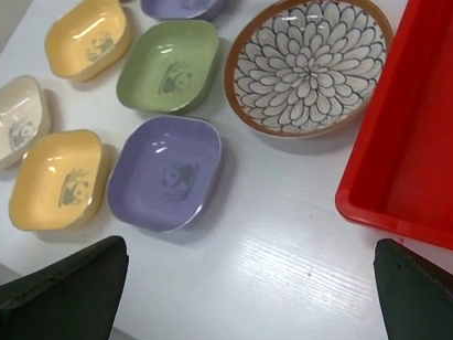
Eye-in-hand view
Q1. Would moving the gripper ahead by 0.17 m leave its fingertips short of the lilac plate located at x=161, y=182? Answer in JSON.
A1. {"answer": true}

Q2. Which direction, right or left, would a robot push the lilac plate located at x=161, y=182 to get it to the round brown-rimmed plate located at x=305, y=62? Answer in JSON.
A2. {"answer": "right"}

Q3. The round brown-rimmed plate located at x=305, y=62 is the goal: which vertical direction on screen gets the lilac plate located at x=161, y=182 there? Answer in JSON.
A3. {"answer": "up"}

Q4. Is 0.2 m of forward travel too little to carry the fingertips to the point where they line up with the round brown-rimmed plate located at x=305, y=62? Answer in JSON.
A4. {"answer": true}

